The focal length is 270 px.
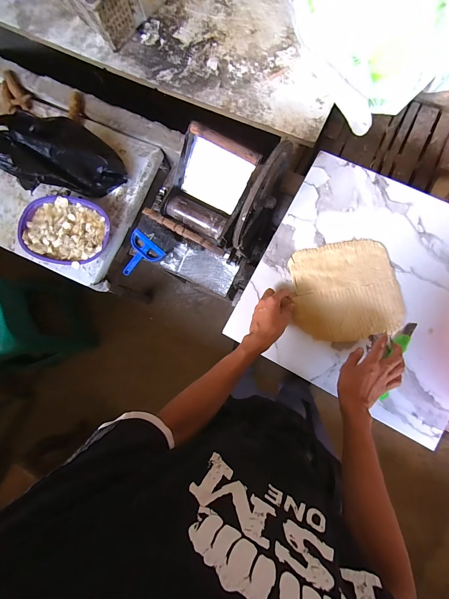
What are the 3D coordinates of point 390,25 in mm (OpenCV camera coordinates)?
(452, -744, 744)

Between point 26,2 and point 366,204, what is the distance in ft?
4.857

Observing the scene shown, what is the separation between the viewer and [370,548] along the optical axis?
35.0 centimetres

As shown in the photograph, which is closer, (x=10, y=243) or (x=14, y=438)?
(x=10, y=243)

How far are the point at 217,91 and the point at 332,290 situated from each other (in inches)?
31.99

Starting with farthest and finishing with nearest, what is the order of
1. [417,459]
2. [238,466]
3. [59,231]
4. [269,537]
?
[417,459]
[59,231]
[238,466]
[269,537]

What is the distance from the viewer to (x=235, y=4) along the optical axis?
3.207 feet

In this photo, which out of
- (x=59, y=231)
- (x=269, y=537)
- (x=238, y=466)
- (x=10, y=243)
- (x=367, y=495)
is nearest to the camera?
(x=269, y=537)

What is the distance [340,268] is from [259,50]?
0.864m

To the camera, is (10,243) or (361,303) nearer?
(361,303)

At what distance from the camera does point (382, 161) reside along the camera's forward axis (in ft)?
3.420

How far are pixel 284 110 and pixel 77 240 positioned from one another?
2.649 ft

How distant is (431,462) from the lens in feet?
4.239

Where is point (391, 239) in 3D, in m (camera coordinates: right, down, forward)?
(0.378, -0.135, 0.619)

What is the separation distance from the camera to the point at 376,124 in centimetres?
106.0

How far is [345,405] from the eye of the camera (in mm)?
482

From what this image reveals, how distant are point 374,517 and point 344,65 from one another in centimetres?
110.4

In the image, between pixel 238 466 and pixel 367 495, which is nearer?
pixel 238 466

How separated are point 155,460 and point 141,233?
0.747 meters

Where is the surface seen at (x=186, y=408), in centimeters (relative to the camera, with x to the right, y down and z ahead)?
(-6.0, 17.1, 43.2)

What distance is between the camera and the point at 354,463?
424mm

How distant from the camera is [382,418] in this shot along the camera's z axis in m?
0.575

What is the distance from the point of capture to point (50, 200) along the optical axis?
924 mm
